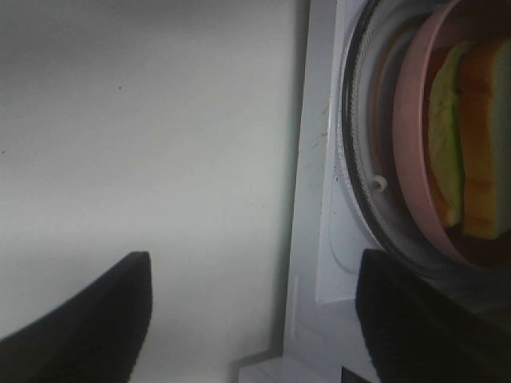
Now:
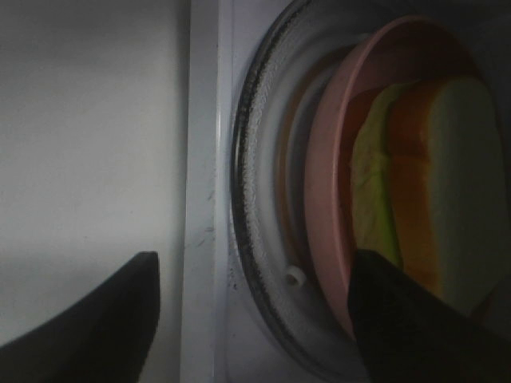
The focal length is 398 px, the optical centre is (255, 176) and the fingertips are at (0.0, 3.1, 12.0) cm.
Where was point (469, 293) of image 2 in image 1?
out of view
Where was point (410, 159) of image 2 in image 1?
[478, 94]
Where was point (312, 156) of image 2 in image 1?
[403, 84]
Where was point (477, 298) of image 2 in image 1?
out of view
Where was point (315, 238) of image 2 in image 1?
[401, 148]
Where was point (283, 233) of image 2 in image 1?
[371, 150]
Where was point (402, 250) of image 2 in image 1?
[465, 166]
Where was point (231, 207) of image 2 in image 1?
[339, 120]
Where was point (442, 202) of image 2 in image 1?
[501, 129]
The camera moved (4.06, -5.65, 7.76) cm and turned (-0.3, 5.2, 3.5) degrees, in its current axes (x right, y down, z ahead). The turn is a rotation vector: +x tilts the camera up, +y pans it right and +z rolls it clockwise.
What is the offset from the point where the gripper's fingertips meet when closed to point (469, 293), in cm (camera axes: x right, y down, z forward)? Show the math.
Match in image 1: out of view, so can't triangulate
Estimated depth ≈ 22.5 cm
Right of the camera ≈ 12.0 cm
Down from the camera ≈ 6.5 cm
Offset = (right, down, depth) − fingertips = (12.0, 6.5, 22.5) − (0.0, 3.1, 12.0) = (12.0, 3.4, 10.5) cm
Would closing now pinch that exact spot? no
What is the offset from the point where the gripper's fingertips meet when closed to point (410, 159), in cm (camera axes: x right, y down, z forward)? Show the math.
Match in image 1: (478, 94)
Lens distortion: small
Without the rotation = (478, 94) rotated by (0.3, -5.2, -3.5) degrees = (428, 84)
Disparity in y = 84 − 159 = -75 px
Pixels from centre = 84 − 176 = -92 px
Depth = (focal length × move down − pixels from centre × move ahead) ÷ disparity = (398 × (-5.65) − (-92) × 7.76) ÷ (-75) = (-2248.7 − (-713.92)) ÷ (-75) = -1534.78 ÷ (-75) = 20.5 cm
Right of the camera = (x − centre x) × depth ÷ focal length = (410 − 255) × 20.5 ÷ 398 = 8.0 cm
Down from the camera = (y − centre y) × depth ÷ focal length = (159 − 176) × 20.5 ÷ 398 = -0.9 cm
Offset = (right, down, depth) − fingertips = (8.0, -0.9, 20.5) − (0.0, 3.1, 12.0) = (8.0, -4.0, 8.5) cm
Would closing now pinch that exact spot? no
